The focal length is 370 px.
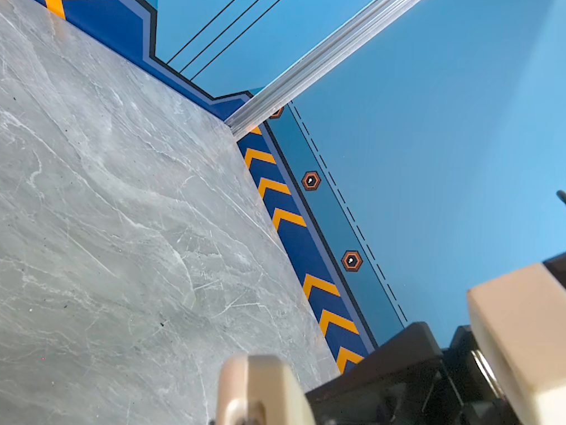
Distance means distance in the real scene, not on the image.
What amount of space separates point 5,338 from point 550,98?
87.0cm

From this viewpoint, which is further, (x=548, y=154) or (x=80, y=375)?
(x=548, y=154)

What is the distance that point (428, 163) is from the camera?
2.573 feet

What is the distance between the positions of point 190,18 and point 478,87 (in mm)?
562

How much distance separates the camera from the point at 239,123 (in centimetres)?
93.2

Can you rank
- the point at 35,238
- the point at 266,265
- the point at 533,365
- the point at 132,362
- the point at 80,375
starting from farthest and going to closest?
the point at 266,265, the point at 132,362, the point at 35,238, the point at 80,375, the point at 533,365

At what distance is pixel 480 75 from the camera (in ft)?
2.50

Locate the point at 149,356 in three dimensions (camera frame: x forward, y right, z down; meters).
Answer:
(0.342, -0.125, 0.126)

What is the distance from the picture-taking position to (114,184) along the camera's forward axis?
42.3 cm

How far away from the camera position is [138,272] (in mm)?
383

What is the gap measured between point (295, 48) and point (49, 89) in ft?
1.84

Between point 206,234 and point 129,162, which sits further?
point 206,234

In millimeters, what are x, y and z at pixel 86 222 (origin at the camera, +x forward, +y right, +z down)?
(356, -190, 10)

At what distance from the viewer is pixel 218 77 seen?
807 mm

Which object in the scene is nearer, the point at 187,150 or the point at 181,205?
the point at 181,205

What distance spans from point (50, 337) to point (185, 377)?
14.0 centimetres

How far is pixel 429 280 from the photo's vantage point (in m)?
0.76

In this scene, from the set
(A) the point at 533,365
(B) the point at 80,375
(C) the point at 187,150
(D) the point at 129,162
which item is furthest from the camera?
(C) the point at 187,150

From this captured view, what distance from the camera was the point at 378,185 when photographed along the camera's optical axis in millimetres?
818

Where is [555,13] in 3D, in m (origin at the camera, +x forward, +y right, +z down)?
(0.725, 0.505, -0.344)

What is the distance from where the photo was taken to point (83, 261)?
1.085ft

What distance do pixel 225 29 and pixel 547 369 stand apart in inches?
28.87

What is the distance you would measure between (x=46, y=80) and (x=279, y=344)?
44.4 centimetres
